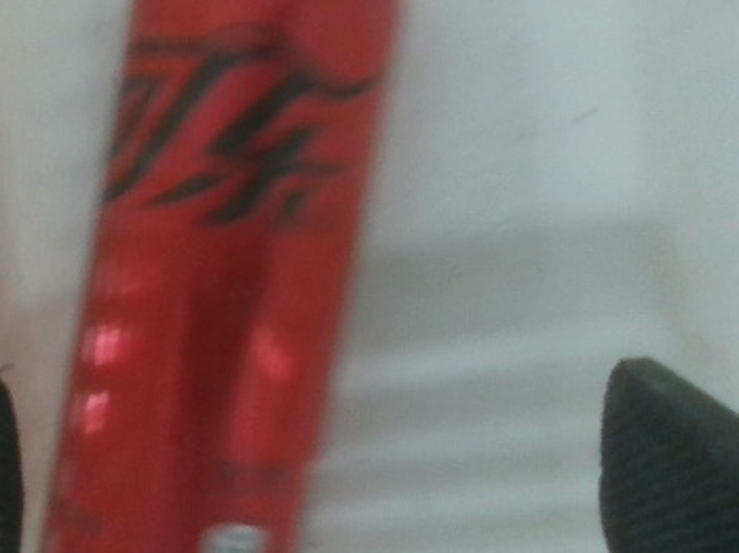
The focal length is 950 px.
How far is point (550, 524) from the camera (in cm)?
21.4
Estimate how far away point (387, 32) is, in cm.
18.5
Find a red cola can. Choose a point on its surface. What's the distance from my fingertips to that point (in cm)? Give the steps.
Where the fingertips would meet: at (317, 431), depth ≈ 11.9 cm
Red cola can: at (260, 45), depth ≈ 17.3 cm
Forward = object depth − fingertip depth = 17.3 − 11.9 = 5.4 cm
Right of the fingertips ≈ -0.9 cm
Down from the fingertips ≈ -5.7 cm
Total distance = √(forward² + right² + down²) = √(5.4² + (-0.9)² + (-5.7)²) = 7.9 cm
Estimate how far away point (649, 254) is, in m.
0.220
